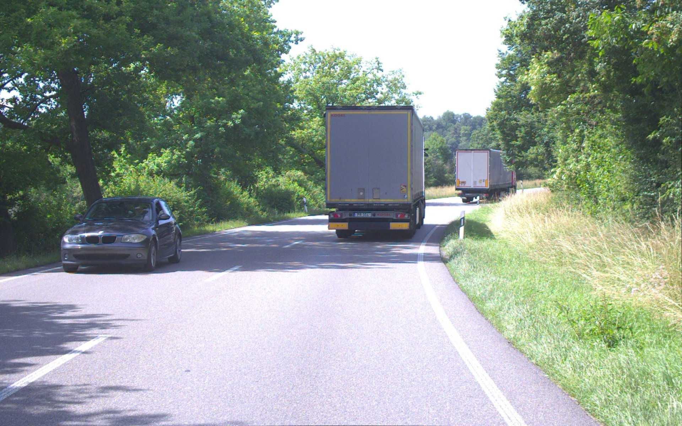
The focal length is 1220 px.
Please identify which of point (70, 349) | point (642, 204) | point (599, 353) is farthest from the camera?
point (642, 204)

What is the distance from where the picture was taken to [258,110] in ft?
182

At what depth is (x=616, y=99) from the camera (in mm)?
35025

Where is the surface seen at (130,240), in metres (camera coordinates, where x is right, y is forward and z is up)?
(-4.04, 23.64, -0.61)

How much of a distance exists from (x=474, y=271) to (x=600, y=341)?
11.0 m

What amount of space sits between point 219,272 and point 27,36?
684cm

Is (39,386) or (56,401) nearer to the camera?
(56,401)

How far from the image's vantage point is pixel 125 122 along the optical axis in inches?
1571

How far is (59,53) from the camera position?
24019 mm

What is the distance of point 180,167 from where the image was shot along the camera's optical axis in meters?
50.4

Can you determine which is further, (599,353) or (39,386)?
(599,353)

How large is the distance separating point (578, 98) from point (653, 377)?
3374 centimetres

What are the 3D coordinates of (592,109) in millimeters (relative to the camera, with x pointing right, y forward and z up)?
(8165, 39148, 3186)

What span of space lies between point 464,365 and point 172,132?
140ft

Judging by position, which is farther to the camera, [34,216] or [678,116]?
[34,216]

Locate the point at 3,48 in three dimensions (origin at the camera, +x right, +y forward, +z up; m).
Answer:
(-6.95, 25.23, 3.29)

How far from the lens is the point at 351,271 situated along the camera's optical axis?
2311cm

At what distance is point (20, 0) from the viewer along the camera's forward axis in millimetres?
26176

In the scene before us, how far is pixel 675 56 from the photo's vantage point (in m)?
19.7

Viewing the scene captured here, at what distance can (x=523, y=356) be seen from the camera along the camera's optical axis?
1148 cm

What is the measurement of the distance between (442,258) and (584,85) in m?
14.5

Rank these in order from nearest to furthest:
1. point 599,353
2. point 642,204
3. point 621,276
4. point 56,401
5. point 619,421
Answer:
1. point 619,421
2. point 56,401
3. point 599,353
4. point 621,276
5. point 642,204

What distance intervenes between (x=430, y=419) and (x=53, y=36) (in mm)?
18123
